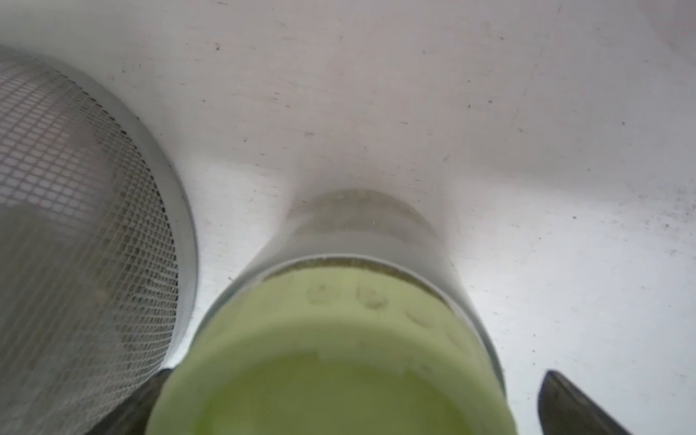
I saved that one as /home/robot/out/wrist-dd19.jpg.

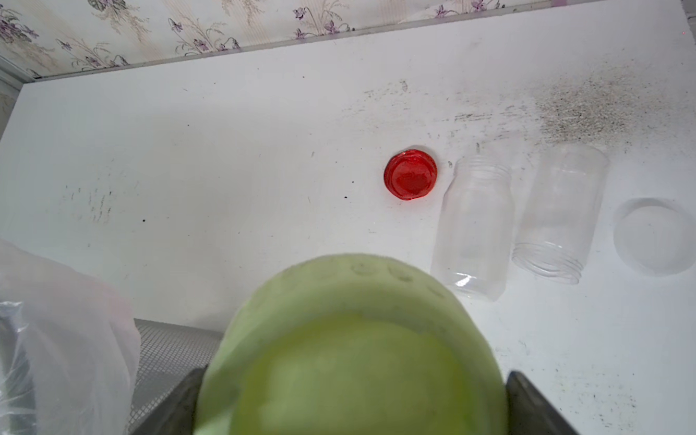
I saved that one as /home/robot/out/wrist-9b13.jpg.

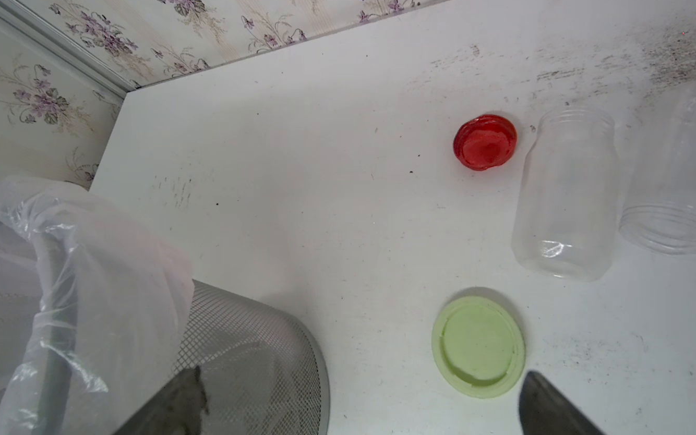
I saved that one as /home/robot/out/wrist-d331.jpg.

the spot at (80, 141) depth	75.6 centimeters
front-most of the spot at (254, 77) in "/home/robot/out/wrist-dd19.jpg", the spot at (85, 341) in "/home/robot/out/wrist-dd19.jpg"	The spot at (85, 341) in "/home/robot/out/wrist-dd19.jpg"
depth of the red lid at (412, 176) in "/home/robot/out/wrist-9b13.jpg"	43.4 centimeters
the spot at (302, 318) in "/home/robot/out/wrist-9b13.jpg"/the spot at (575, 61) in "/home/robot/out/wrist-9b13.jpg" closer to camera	The spot at (302, 318) in "/home/robot/out/wrist-9b13.jpg"
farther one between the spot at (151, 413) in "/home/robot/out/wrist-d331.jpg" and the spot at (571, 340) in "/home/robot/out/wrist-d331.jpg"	The spot at (571, 340) in "/home/robot/out/wrist-d331.jpg"
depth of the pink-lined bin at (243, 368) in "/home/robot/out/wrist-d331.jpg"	27.9 centimeters
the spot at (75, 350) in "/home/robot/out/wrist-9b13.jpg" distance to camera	19.8 centimeters
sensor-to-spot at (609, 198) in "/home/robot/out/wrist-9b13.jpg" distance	37.5 centimeters
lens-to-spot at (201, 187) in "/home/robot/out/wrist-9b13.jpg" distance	51.6 centimeters
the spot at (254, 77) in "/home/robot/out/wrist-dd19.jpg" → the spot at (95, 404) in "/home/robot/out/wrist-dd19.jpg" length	13.5 centimeters
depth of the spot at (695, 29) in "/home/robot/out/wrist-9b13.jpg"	41.7 centimeters
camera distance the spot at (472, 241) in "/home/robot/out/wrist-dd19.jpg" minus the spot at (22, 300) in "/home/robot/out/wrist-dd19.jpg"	7.3 centimeters
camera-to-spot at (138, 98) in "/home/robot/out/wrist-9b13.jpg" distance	60.4 centimeters
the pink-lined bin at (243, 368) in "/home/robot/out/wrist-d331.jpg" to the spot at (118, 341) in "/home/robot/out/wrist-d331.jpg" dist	12.1 centimeters
